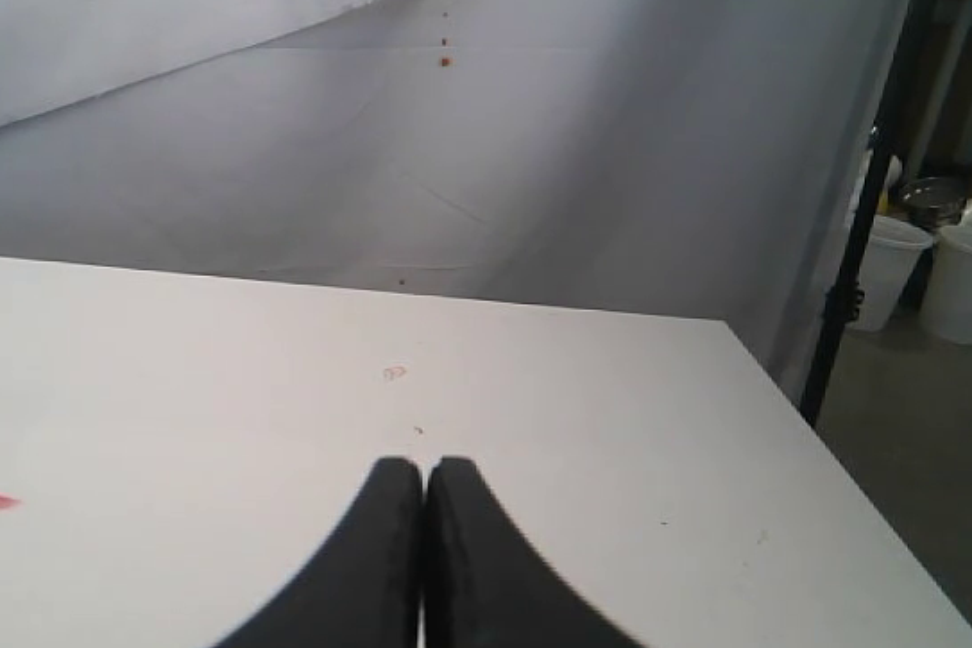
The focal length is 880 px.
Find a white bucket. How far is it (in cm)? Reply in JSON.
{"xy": [953, 315], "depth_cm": 260.6}
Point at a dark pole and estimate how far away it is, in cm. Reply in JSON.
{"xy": [840, 306], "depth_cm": 97.4}
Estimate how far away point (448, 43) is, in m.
0.91
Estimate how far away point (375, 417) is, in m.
0.54
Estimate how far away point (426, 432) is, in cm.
53.0
